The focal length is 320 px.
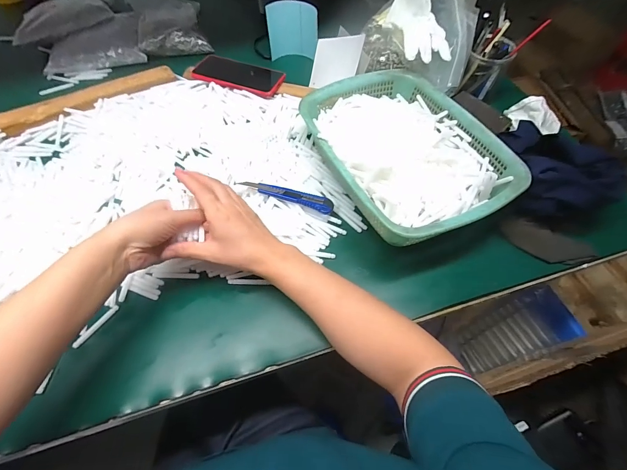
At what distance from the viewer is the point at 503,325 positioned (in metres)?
0.642

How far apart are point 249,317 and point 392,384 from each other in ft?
0.589

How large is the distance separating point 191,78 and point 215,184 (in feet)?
1.110

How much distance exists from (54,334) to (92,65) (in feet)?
1.937

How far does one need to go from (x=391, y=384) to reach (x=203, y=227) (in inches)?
10.65

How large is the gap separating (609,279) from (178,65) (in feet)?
4.828

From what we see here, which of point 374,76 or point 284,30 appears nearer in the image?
point 374,76

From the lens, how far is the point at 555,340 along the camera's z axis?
0.625 m

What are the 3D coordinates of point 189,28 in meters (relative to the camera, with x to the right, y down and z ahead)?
(-0.248, -0.412, 0.644)

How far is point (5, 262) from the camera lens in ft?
1.355

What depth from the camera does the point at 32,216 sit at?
1.441 ft

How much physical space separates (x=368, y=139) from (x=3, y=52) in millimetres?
937

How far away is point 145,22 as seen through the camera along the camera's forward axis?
648 millimetres

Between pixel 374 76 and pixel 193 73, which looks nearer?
pixel 374 76

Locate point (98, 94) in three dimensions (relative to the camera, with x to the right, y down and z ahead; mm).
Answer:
(-383, -250, 572)

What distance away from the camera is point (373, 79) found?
520mm

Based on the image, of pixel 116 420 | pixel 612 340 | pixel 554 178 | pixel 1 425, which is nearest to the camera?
pixel 1 425

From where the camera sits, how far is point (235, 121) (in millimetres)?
561

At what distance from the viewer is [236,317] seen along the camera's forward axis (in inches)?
15.61

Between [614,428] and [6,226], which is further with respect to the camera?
[614,428]

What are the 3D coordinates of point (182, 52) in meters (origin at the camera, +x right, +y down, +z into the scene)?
(-0.268, -0.373, 0.660)

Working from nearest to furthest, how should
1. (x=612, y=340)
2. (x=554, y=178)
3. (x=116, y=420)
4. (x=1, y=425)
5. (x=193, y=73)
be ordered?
1. (x=1, y=425)
2. (x=116, y=420)
3. (x=554, y=178)
4. (x=612, y=340)
5. (x=193, y=73)

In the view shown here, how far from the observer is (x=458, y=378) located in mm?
290
